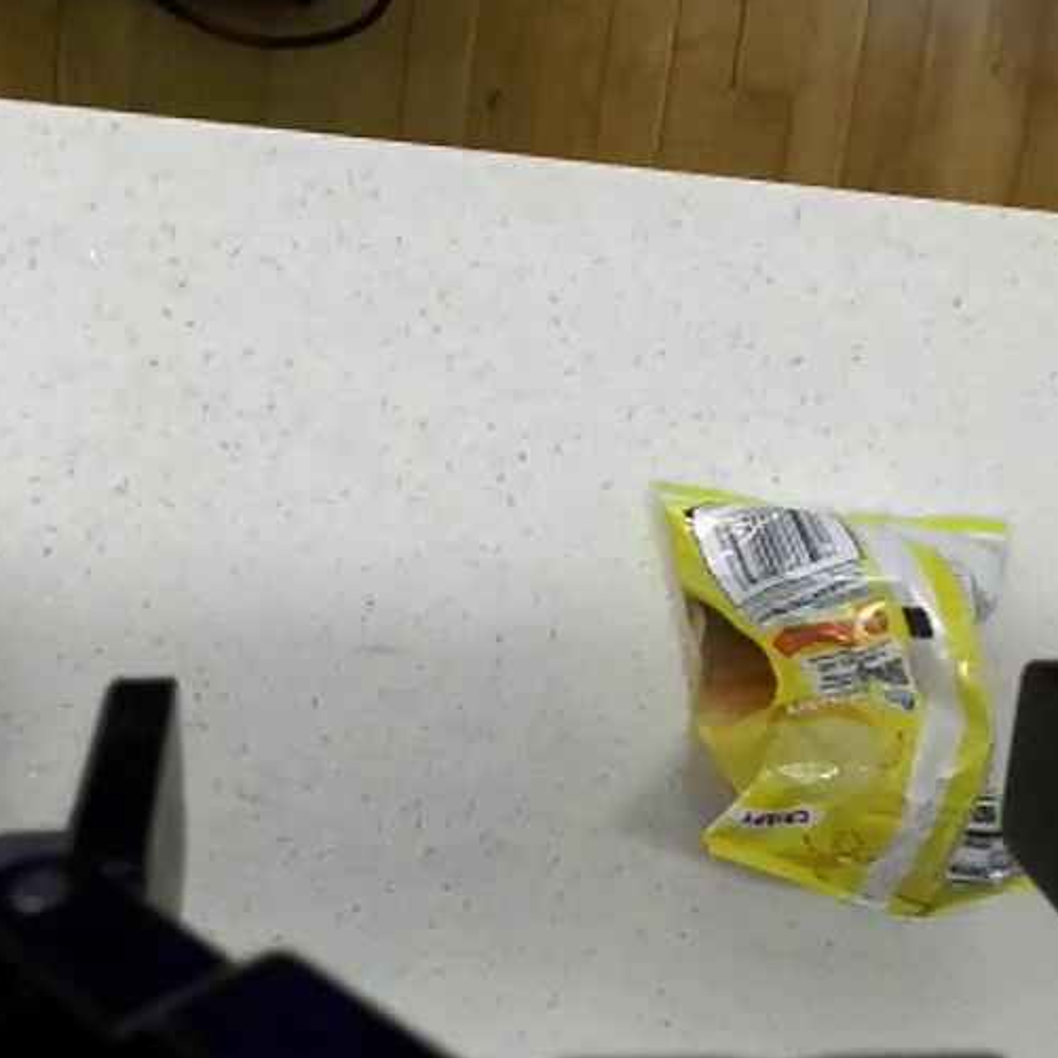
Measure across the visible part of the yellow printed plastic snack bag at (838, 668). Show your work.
Real size ≈ 12.2 cm
Opposite edges: (832, 513), (849, 899)
Apparent size = √((849 - 832)² + (899 - 513)²) = 386 px
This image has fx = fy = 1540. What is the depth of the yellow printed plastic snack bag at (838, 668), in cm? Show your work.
Distance from the camera = focal length · real size / apparent size = 1540 · 12.2 / 386 = 48.7 cm
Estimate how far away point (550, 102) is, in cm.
135.0
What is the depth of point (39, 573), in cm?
48.2
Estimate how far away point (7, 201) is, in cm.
45.6
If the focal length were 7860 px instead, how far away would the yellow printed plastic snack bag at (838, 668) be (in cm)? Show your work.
Distance from the camera = focal length · real size / apparent size = 7860 · 12.2 / 386 = 248.4 cm
